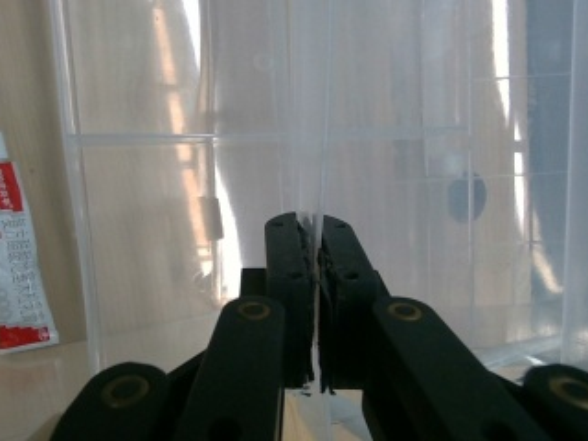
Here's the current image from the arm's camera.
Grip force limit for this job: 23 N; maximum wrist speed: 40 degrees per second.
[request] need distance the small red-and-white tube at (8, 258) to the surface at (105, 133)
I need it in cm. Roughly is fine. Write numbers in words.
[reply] Ten centimetres
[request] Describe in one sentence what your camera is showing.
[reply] Two black gripper fingers are closed around the edge of a clear plastic item with divided sections, with a red-and-white printed package at the left on a light wood-look surface.
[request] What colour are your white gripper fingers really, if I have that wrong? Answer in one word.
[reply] Black
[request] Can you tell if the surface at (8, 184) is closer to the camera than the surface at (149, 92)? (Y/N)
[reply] Y
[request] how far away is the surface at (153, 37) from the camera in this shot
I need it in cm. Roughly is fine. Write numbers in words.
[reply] Twenty-six centimetres
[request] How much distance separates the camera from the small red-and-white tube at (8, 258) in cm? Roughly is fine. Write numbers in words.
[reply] Twenty-two centimetres
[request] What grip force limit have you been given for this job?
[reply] The grip force limit is 23 N.
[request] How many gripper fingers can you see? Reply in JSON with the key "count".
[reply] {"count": 2}
